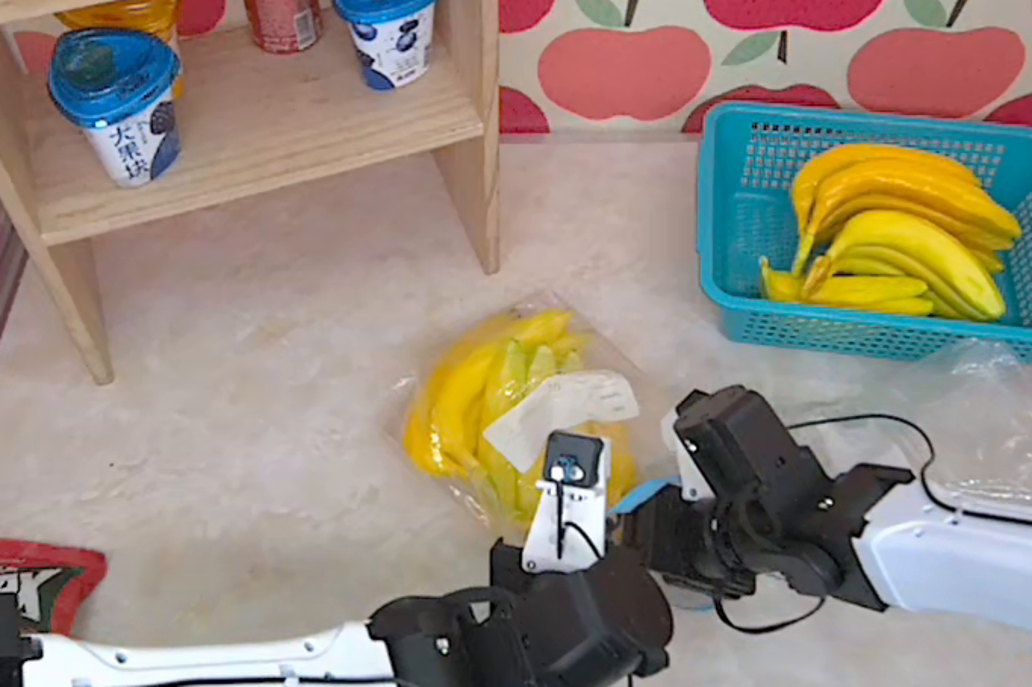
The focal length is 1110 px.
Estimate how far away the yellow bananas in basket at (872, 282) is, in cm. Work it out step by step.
Endpoints: (760, 282), (985, 282)
True size ~ 20.0 cm
Size in pixels = 985 - 760 = 225 px
Depth = focal length * true size / size in pixels = 1110 * 20.0 / 225 = 98.7 cm
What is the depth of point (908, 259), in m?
1.046
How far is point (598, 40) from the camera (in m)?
1.178
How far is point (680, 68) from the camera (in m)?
1.207
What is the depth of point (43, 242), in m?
0.878
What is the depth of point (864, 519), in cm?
64.5
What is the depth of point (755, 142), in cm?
113.6
